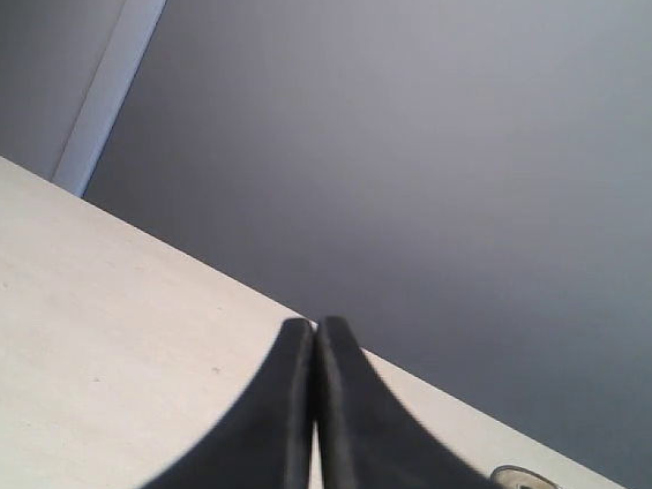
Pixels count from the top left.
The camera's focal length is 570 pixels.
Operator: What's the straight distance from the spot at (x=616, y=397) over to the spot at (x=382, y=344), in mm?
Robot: About 369 mm
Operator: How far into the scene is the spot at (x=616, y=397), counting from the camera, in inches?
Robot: About 36.4 in
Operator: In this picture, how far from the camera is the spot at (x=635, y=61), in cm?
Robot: About 78.7 cm
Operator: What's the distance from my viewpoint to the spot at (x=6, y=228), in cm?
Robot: About 56.7 cm
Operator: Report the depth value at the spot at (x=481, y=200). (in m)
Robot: About 0.853 m
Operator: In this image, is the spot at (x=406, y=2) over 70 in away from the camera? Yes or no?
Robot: No
